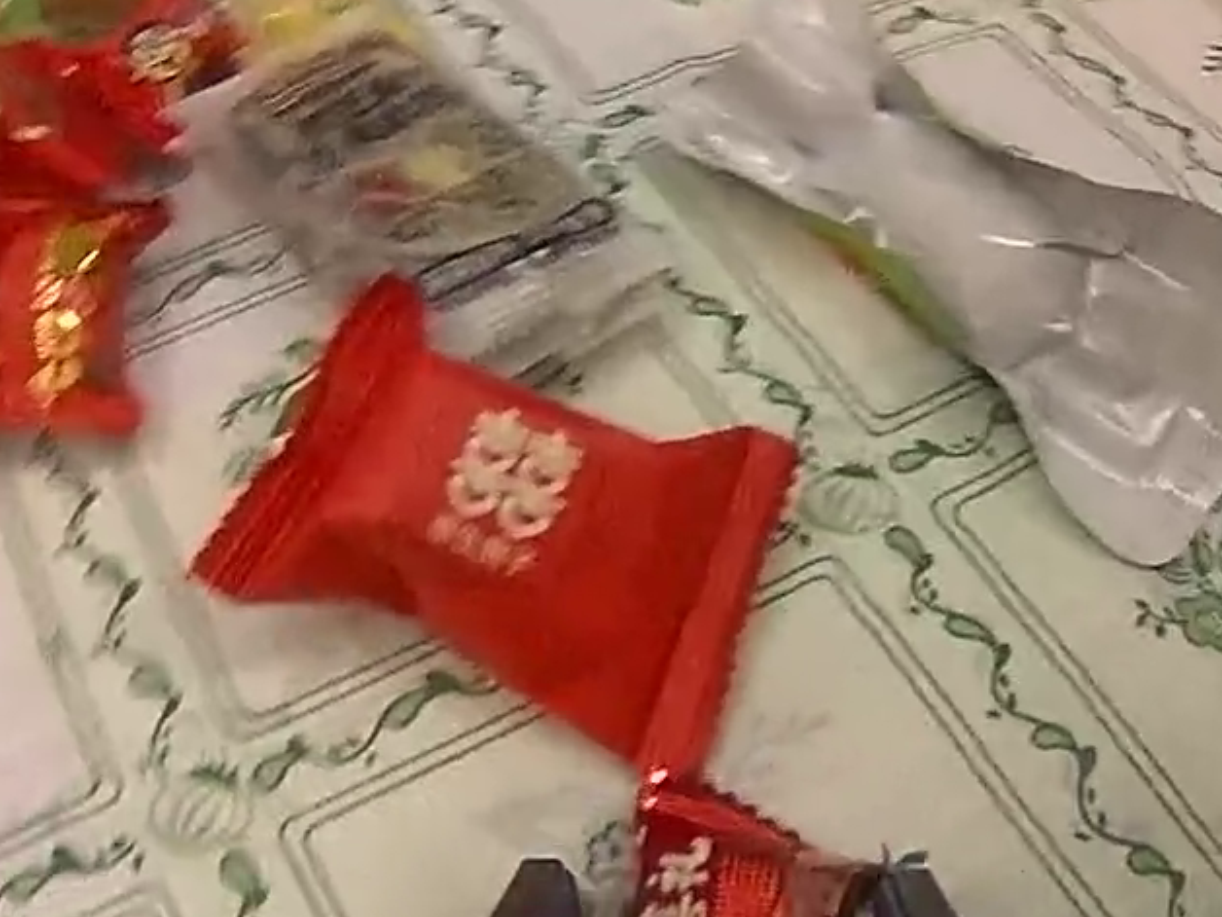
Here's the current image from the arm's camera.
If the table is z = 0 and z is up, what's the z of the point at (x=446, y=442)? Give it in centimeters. 2.8
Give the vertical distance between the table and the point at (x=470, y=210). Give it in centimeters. 2.0
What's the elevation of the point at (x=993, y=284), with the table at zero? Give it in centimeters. 1.5
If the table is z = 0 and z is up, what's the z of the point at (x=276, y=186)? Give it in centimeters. 1.8
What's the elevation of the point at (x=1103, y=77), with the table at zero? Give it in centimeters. 0.0
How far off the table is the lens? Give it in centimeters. 17.2
